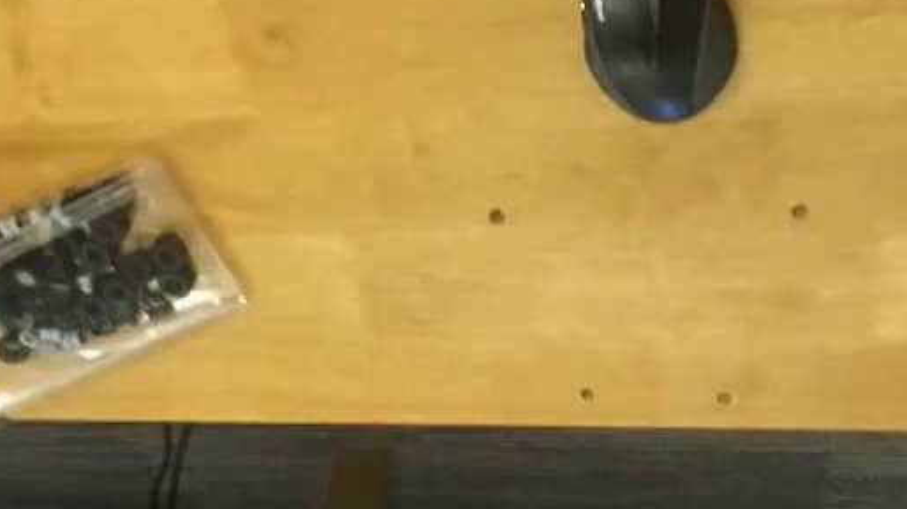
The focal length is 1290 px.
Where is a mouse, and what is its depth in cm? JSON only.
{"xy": [654, 2], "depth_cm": 58.4}
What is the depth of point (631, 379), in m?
0.761
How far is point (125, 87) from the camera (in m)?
0.693
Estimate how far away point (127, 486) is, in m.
1.942
